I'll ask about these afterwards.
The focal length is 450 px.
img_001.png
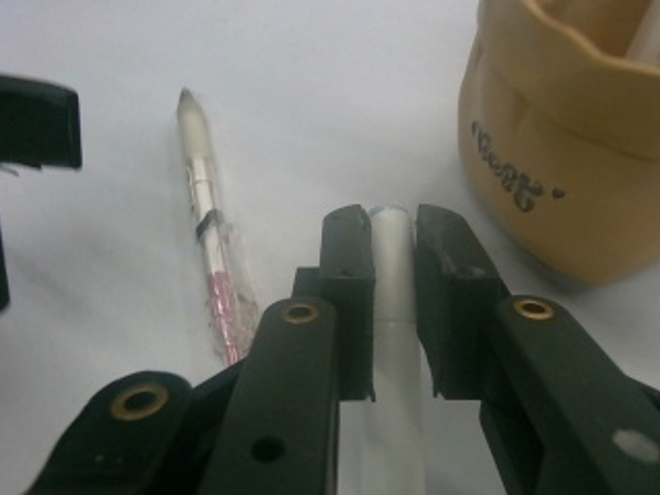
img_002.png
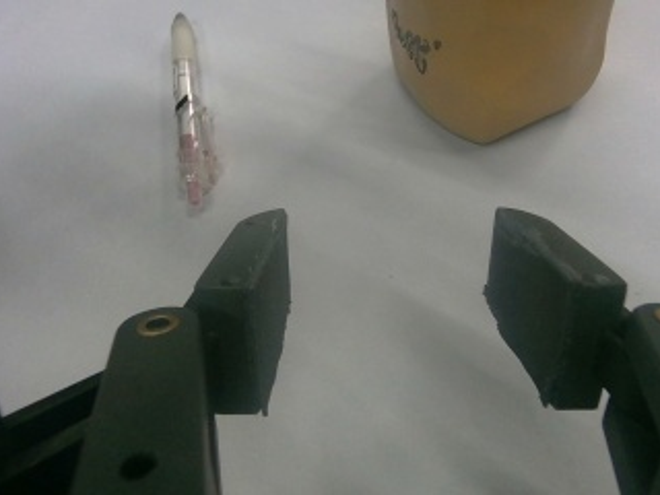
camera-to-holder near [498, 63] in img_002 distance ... 13.5 centimeters
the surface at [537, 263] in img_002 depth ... 8.1 centimeters
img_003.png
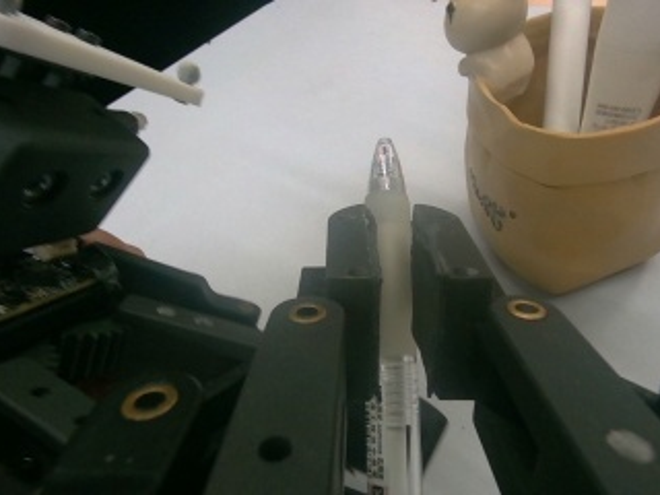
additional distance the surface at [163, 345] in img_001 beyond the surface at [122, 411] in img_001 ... 10.1 centimeters
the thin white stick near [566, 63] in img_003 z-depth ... 14.9 centimeters
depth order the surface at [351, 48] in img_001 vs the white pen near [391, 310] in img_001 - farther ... the surface at [351, 48] in img_001
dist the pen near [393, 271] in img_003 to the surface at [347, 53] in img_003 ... 32.2 centimeters
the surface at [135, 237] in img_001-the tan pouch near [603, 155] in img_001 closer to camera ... the tan pouch near [603, 155] in img_001
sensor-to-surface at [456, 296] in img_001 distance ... 7.4 centimeters
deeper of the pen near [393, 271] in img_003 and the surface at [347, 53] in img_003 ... the surface at [347, 53] in img_003
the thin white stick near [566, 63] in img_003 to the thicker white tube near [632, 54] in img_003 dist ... 2.5 centimeters
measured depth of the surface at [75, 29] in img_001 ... 29.2 centimeters
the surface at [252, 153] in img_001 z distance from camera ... 19.6 centimeters
